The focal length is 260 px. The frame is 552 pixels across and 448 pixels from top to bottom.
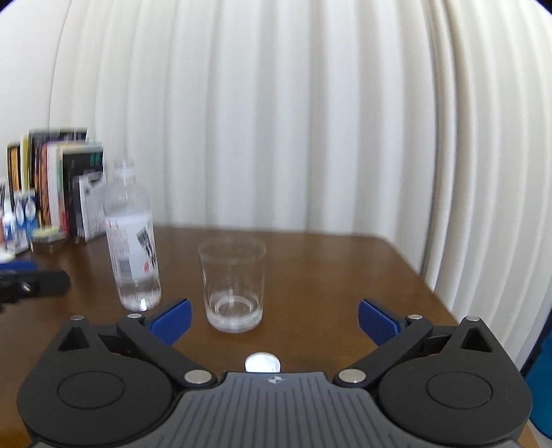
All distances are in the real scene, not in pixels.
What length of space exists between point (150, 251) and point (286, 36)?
63.7 cm

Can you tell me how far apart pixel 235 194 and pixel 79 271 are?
1.417 feet

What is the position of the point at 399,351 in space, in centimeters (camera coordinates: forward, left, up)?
(6.4, -3.6, -3.6)

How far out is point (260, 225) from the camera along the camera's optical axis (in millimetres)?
710

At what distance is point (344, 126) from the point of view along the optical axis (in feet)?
2.007

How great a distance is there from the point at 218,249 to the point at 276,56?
571 millimetres

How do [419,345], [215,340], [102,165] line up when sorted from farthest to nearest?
[102,165], [215,340], [419,345]

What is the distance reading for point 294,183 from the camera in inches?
26.53

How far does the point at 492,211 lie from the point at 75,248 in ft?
3.519

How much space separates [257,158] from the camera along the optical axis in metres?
0.669

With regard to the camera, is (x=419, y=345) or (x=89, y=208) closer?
(x=419, y=345)

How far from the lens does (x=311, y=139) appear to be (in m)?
0.645

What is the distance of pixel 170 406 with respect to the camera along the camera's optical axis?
0.044m

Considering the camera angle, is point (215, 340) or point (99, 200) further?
point (99, 200)

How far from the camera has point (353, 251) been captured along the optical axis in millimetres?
518

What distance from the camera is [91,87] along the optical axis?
2.053ft

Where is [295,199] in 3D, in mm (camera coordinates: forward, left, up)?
(683, -51, 64)

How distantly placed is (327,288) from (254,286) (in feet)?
0.474

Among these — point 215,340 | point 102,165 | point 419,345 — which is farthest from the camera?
point 102,165

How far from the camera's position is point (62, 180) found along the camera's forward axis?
485 mm

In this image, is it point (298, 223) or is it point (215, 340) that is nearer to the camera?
point (215, 340)

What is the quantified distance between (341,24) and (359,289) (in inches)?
26.27

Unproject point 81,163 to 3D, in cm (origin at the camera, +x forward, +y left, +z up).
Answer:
(52.9, 49.3, 16.1)
